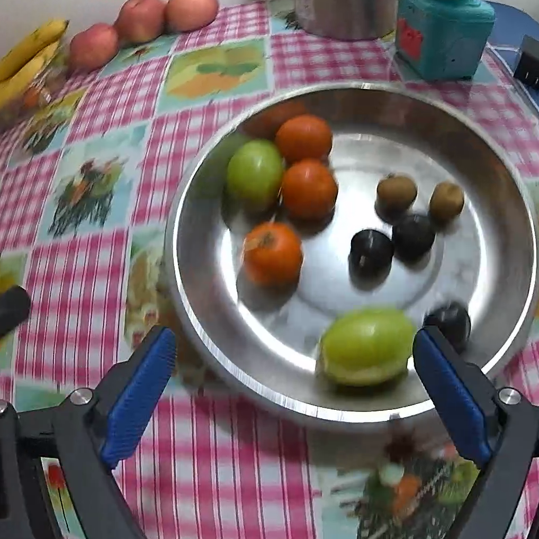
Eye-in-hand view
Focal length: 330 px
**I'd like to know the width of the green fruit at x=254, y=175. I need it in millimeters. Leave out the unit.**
38

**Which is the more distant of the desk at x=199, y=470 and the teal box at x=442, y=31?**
teal box

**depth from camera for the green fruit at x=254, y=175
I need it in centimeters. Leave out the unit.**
20.1

